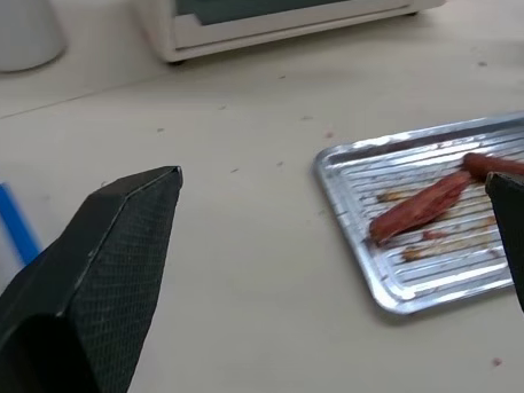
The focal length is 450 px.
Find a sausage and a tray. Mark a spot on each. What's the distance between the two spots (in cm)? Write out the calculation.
Sausage: at (420, 210), depth ≈ 30.9 cm
Tray: at (414, 275), depth ≈ 27.5 cm
Gap in the image plane ≈ 3.8 cm
Depth gap = 30.9 - 27.5 = 3.4 cm
Distance = √(gap in the image plane² + depth gap²) = √(3.8² + 3.4²) = 5.1 cm
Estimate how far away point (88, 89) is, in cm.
41.3
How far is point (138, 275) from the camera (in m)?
0.08
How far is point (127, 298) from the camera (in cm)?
7.3
